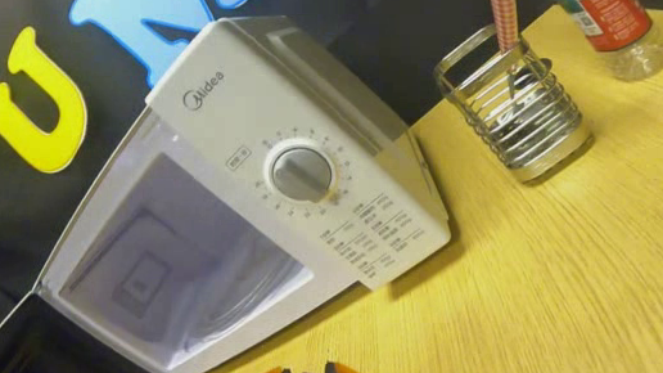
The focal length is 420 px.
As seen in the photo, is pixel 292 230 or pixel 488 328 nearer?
pixel 488 328

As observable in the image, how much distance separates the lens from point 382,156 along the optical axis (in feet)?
0.93

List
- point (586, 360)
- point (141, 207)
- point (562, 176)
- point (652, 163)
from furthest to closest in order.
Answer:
point (141, 207) → point (562, 176) → point (652, 163) → point (586, 360)

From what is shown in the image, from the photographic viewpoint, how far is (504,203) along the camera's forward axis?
0.29 metres

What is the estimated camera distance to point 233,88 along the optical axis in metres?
0.24

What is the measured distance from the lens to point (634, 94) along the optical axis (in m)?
0.25

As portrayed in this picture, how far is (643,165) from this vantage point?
0.20 meters

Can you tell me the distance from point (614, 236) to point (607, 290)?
0.124ft

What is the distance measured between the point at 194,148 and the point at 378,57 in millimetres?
457

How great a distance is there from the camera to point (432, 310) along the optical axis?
0.26 metres

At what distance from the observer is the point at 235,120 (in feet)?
0.82

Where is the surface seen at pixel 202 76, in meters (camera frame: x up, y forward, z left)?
(0.076, 0.235, 0.076)

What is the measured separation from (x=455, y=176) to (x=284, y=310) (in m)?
0.20

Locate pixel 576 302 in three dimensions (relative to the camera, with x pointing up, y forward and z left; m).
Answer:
(-0.064, 0.177, -0.123)

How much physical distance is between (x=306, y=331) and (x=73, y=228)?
0.24 m

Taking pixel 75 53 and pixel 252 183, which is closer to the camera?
pixel 252 183

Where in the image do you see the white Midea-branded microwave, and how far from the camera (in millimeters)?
(258, 176), 270 millimeters

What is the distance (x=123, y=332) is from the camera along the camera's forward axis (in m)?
0.39
